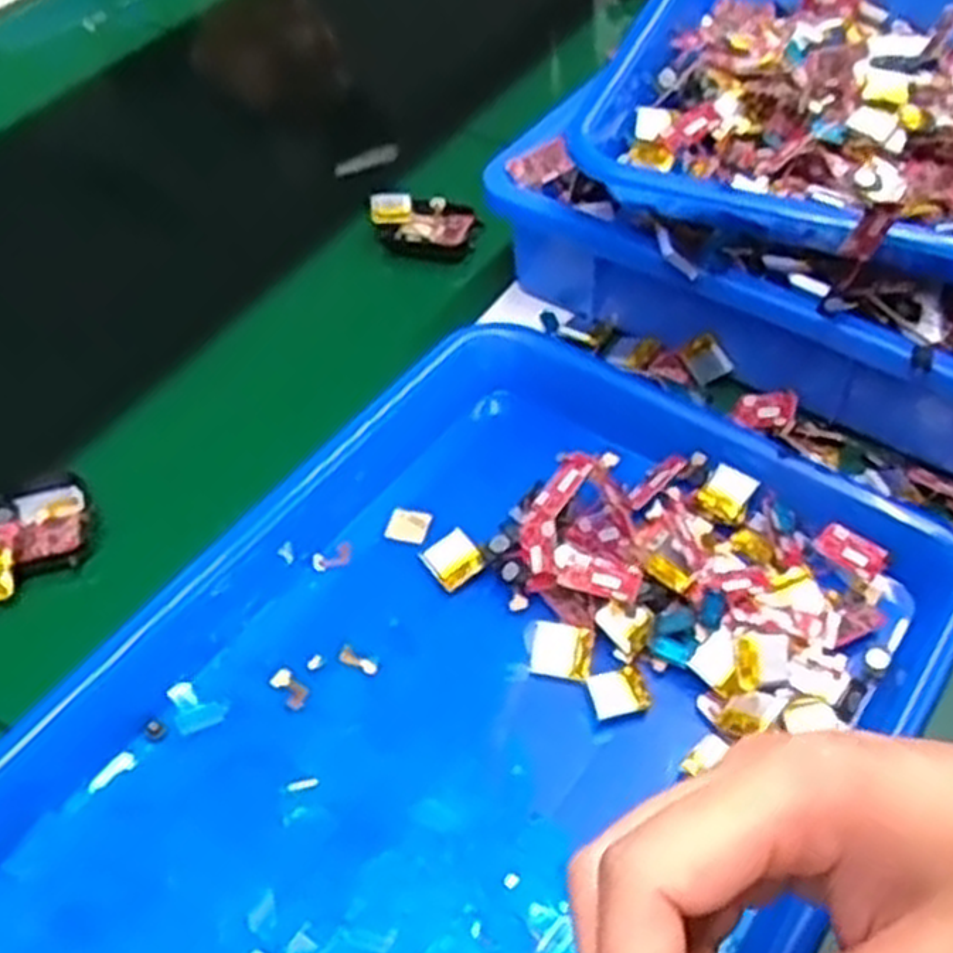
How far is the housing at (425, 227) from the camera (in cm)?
56.9
